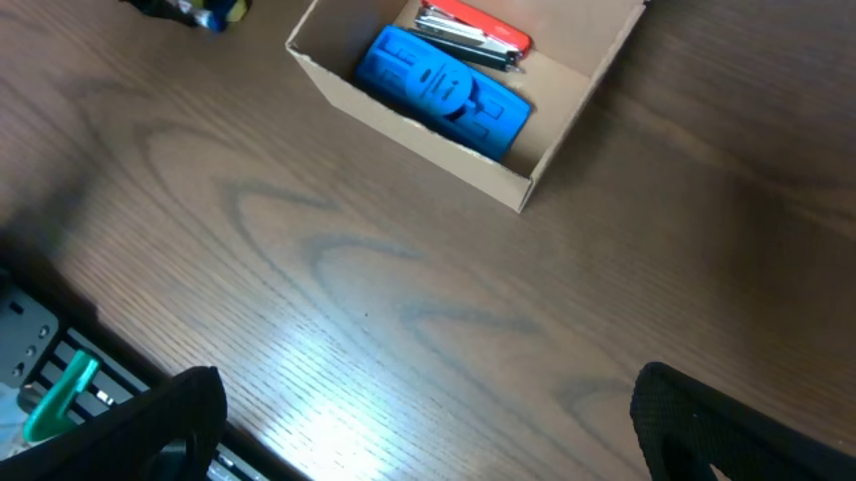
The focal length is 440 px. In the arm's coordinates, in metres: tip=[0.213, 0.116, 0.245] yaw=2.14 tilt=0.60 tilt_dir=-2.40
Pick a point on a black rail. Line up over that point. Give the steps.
Black rail: at (40, 381)
Going straight down, the gripper lands at: (463, 335)
Error right in the picture ~ -0.357 m
Error up in the picture ~ -0.042 m
Picture right, in the arm's axes = (cos(yaw), sin(yaw)) = (cos(2.14), sin(2.14)) = (-0.539, 0.842)
Picture up, in the arm's axes = (-sin(yaw), cos(yaw)) = (-0.842, -0.539)
Move = error right * picture right + error up * picture up = -0.357 * (-0.539, 0.842) + (-0.042) * (-0.842, -0.539) = (0.228, -0.278) m
New position = tip + move = (0.213, 0.116) + (0.228, -0.278) = (0.441, -0.162) m
Distance to move = sqrt(0.228**2 + (-0.278)**2) = 0.360 m
Already lined up (within 0.02 m)? 0.360 >= 0.02, so no
